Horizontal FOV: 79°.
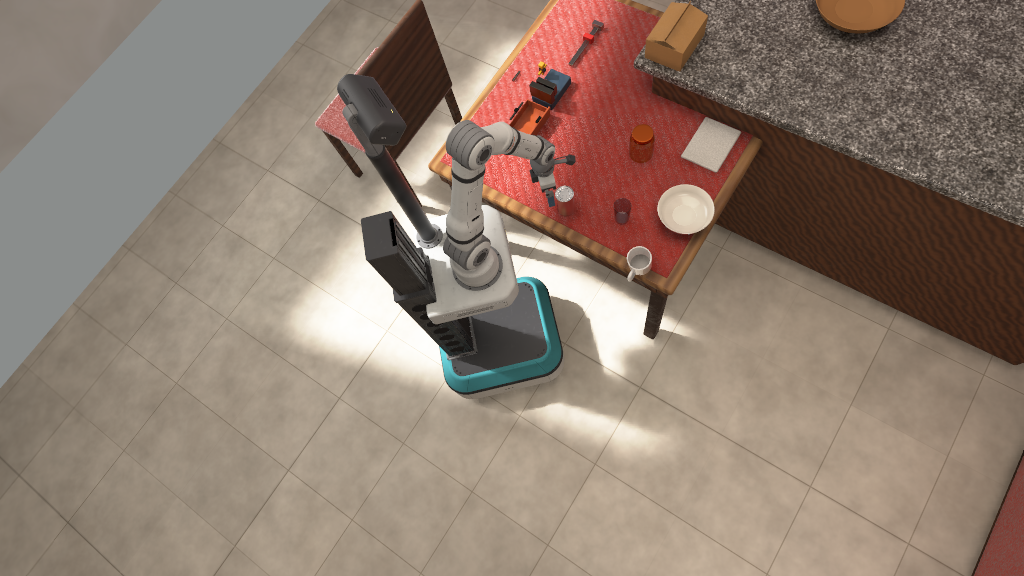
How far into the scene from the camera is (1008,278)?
2.103m

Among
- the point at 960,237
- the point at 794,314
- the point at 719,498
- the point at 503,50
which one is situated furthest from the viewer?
the point at 503,50

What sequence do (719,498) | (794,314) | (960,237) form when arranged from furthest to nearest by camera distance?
(794,314), (719,498), (960,237)

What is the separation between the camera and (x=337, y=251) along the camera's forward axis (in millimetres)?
3163

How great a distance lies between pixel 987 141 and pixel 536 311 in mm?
1625

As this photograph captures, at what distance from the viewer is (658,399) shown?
8.790 ft

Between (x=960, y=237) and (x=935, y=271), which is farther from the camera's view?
(x=935, y=271)

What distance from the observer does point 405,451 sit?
9.052 feet

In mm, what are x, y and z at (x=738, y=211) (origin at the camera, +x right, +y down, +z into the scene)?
(983, -332, 2704)

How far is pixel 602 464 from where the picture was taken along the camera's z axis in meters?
2.620

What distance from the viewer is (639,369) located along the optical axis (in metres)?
2.735

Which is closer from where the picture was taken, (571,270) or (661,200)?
(661,200)

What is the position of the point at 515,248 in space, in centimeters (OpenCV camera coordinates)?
(1.7, -19.2, 302.5)

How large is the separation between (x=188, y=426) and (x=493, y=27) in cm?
262.4

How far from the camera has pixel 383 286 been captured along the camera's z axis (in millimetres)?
3056

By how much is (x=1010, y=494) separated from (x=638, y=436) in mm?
1354

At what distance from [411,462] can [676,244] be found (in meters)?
1.490

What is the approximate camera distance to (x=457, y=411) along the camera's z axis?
9.146ft

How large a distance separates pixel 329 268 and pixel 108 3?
227.7 centimetres

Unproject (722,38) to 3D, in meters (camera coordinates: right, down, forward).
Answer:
(0.742, -0.880, 2.198)

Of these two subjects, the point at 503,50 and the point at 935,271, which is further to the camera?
the point at 503,50

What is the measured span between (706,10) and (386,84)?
121.9cm

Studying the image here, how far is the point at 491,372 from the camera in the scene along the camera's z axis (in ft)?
8.370
